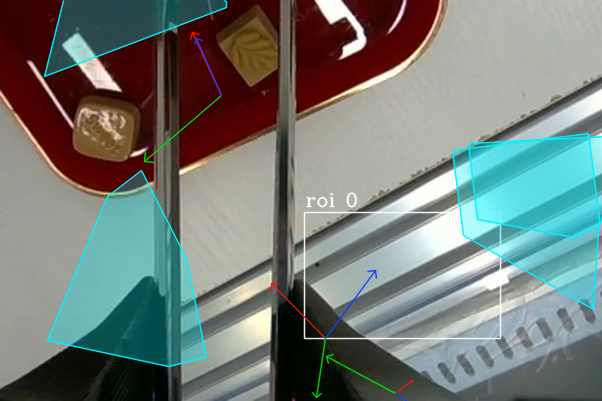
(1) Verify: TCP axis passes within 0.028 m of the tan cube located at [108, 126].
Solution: nope
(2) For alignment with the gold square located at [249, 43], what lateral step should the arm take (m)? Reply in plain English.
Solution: Looks like 0.009 m to the right.
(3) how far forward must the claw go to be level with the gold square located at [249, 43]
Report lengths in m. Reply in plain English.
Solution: Still 0.112 m.
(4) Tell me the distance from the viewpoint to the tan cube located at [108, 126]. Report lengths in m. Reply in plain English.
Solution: 0.247 m from the camera.
